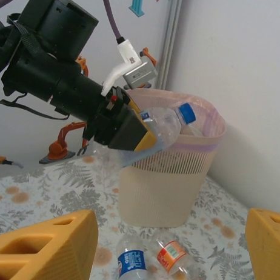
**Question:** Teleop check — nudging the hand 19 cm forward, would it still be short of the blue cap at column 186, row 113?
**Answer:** yes

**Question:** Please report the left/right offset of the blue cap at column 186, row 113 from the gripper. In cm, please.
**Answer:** Close to 2.5 cm to the right.

